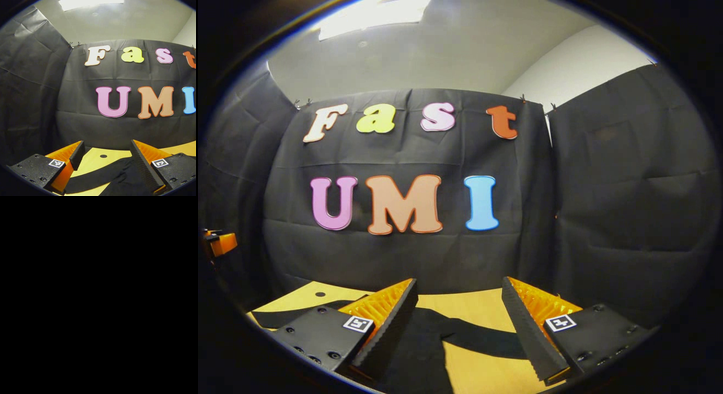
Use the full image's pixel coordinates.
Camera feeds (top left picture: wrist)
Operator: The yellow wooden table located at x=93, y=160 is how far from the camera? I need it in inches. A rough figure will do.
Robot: Roughly 19 in.
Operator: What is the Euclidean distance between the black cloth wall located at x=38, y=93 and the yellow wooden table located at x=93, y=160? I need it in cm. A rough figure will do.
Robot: Roughly 68 cm.
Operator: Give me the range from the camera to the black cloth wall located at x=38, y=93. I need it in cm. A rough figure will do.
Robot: Approximately 63 cm.
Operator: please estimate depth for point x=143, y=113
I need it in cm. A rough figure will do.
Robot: Somewhere near 64 cm.
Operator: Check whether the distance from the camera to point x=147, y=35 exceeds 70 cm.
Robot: Yes
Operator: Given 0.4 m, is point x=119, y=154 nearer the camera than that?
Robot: No
